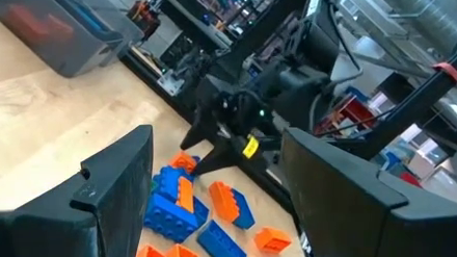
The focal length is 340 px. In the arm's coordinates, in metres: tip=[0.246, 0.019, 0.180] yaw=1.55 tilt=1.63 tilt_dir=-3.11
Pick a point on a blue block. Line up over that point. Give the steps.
Blue block: pixel (170, 220)
Going straight down, the gripper lands: below the image
Gap right in the image ≈ 0.109 m
Gap up in the image ≈ 0.225 m
Image right, in the arm's axes = (cos(yaw), sin(yaw)) = (cos(1.55), sin(1.55)) = (0.021, 1.000)
Image up, in the arm's axes = (-sin(yaw), cos(yaw)) = (-1.000, 0.021)
Move = gap right × image right + gap up × image up = 0.109 × (0.021, 1.000) + 0.225 × (-1.000, 0.021) = (-0.223, 0.114) m
Goal = tip + move = (0.246, 0.019) + (-0.223, 0.114) = (0.023, 0.133) m
Length of the move = √((-0.223)² + 0.114²) = 0.250 m
Lined up to begin with (within 0.02 m)? 0.250 ≥ 0.02, so no
